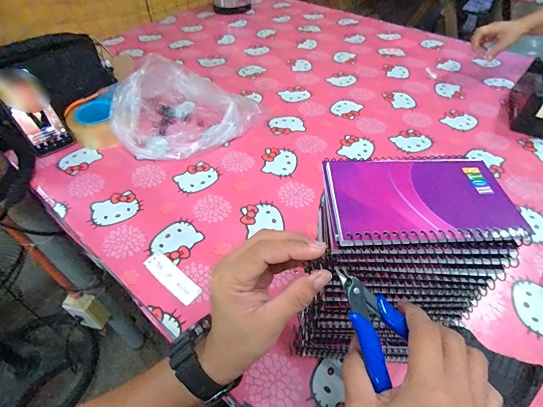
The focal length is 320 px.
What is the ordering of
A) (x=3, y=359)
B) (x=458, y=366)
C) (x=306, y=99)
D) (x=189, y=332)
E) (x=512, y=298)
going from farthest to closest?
(x=3, y=359) > (x=306, y=99) > (x=512, y=298) > (x=189, y=332) > (x=458, y=366)

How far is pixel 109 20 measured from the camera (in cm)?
123.2

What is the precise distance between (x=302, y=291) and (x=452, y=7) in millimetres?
2452

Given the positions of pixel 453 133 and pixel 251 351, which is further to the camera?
pixel 453 133

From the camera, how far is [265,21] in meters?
1.200

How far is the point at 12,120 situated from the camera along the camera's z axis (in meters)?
0.642

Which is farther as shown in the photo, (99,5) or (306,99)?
(99,5)

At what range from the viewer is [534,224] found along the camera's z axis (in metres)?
0.532

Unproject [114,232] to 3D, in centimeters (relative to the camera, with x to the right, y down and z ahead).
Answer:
(-26.2, 4.9, 54.1)

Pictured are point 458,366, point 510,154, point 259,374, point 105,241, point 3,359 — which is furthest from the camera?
point 3,359

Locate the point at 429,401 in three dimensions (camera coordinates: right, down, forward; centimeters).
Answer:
(9.0, 11.2, 18.0)

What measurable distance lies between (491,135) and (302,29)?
74.1 centimetres

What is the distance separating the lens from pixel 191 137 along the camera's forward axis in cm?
70.4

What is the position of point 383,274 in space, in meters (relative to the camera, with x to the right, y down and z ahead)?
(0.088, 0.056, 0.251)

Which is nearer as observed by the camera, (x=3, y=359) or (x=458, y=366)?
(x=458, y=366)

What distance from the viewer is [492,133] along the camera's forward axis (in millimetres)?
703

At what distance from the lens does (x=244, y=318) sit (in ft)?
0.736

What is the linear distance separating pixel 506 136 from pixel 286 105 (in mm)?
498

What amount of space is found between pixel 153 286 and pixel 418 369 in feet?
1.281

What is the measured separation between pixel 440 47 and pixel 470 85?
0.740ft

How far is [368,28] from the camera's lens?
113.3cm

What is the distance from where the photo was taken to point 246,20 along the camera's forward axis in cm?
123.8

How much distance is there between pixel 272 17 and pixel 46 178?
3.293ft
